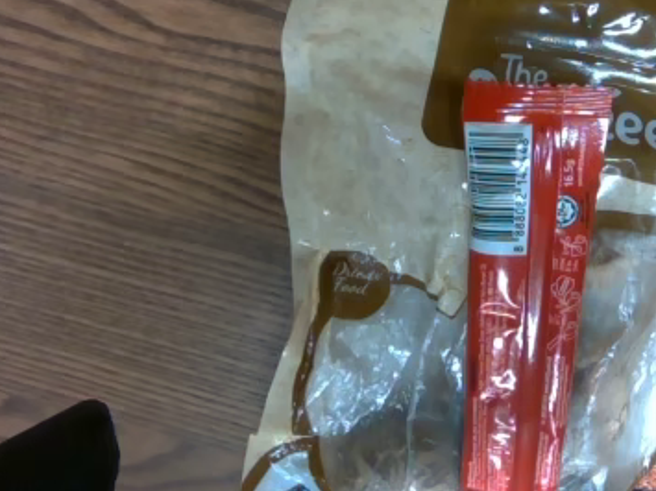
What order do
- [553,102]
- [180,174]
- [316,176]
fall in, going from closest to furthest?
[553,102], [316,176], [180,174]

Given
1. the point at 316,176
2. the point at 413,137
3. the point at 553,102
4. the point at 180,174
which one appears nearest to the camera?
the point at 553,102

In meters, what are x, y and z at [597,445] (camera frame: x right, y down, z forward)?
(0.079, 0.059, 0.169)

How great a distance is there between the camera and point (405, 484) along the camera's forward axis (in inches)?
7.40

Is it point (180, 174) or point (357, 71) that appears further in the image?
point (180, 174)

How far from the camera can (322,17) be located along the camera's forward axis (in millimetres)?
159

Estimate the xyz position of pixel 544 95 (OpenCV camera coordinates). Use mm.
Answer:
(49, -34, 130)

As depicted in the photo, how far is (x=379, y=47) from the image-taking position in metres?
0.153

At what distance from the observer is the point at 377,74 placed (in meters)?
0.153

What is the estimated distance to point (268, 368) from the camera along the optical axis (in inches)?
8.67

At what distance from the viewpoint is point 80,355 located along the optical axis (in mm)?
238

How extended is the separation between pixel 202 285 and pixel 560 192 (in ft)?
0.418

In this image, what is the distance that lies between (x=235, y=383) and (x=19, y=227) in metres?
0.091

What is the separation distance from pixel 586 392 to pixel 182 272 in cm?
13.6

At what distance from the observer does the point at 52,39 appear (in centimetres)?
19.5

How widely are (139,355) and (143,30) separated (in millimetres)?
114

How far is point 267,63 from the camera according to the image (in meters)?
0.180

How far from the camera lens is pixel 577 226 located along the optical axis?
13.7 centimetres

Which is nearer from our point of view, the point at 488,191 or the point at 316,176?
the point at 488,191

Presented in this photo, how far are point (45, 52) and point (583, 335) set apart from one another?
0.592 feet

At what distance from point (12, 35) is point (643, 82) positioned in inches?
7.29

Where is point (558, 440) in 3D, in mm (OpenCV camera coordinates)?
(64, 54, 161)

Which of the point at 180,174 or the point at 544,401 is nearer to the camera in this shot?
the point at 544,401
